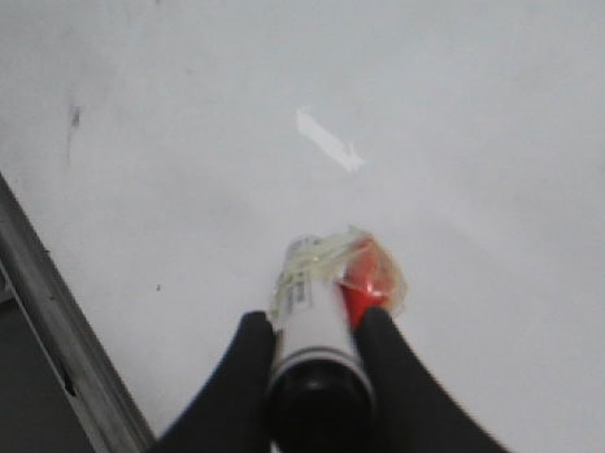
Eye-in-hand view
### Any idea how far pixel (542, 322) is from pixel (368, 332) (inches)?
4.5 in.

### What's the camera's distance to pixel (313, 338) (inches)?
3.8 in.

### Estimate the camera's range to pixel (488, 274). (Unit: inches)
8.2 in.

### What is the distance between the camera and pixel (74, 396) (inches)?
11.5 in.

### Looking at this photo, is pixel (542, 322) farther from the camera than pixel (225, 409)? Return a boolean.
True

